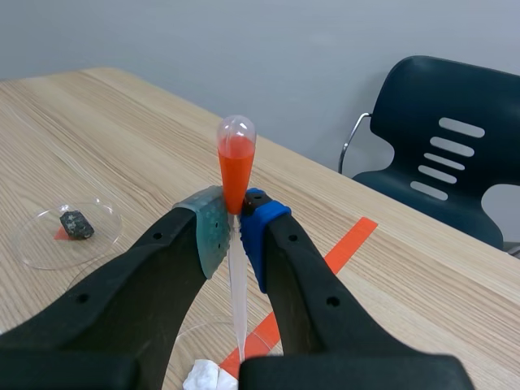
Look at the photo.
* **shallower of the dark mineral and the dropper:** dropper
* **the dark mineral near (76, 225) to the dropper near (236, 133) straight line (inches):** 10.4
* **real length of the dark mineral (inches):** 1.2
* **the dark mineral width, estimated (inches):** 0.8
